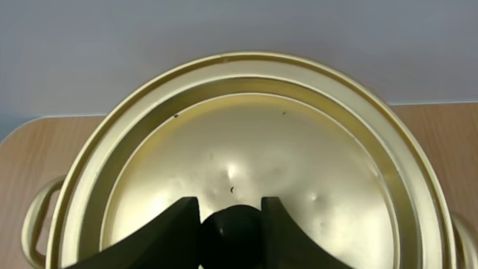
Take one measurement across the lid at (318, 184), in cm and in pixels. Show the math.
Physical span ≈ 15.4 cm
Opposite edges: (83, 149), (445, 204)
Span in pixels = √((445 − 83)² + (204 − 149)²) = 366 px
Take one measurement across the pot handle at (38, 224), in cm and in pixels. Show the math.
Physical span ≈ 4.2 cm
Opposite edges: (30, 264), (47, 183)
Span in pixels = √((47 − 30)² + (264 − 183)²) = 83 px
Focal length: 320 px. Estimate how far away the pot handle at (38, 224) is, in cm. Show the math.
Depth = focal length × physical span ÷ span in pixels = 320 × 4.2 ÷ 83 = 16.2 cm
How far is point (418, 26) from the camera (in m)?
0.173
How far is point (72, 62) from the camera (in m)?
0.215
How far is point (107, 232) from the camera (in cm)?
14.4
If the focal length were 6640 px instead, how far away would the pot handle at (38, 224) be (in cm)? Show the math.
Depth = focal length × physical span ÷ span in pixels = 6640 × 4.2 ÷ 83 = 336.0 cm
